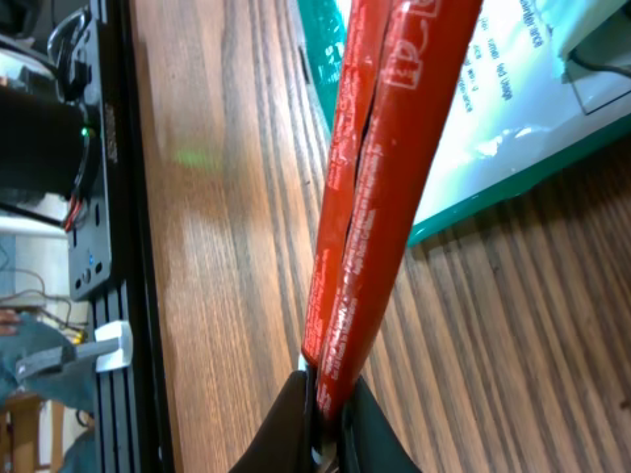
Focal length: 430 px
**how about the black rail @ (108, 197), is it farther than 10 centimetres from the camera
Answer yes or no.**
Yes

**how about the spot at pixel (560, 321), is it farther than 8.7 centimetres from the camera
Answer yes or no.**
Yes

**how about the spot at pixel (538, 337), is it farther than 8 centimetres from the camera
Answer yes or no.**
Yes

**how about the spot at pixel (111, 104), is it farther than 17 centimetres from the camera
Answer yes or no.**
Yes

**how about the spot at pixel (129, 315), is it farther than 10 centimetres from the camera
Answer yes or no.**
Yes

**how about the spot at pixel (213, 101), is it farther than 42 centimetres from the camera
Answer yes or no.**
No

